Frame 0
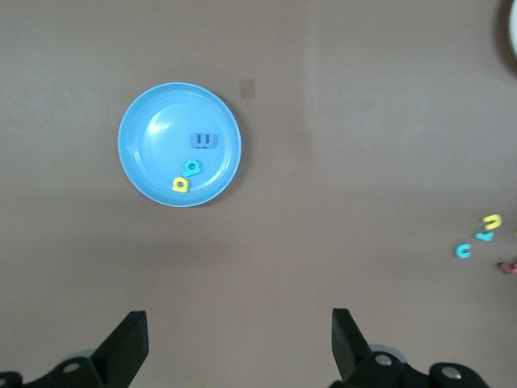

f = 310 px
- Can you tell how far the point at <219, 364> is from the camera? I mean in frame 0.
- around 23.0 inches
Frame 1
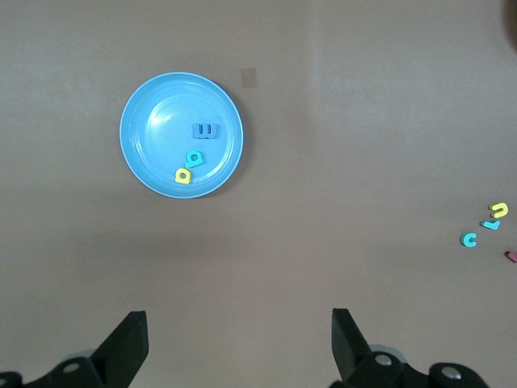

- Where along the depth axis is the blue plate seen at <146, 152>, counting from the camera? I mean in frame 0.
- around 20.5 inches
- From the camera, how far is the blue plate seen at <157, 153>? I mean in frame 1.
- around 20.5 inches
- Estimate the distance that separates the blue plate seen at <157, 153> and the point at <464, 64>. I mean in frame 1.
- around 20.2 inches
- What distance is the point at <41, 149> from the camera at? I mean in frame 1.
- around 20.8 inches
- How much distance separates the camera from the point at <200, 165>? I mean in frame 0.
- around 20.6 inches
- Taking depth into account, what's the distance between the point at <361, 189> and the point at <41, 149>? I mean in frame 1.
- around 21.6 inches
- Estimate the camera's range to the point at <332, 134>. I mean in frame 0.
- around 20.4 inches
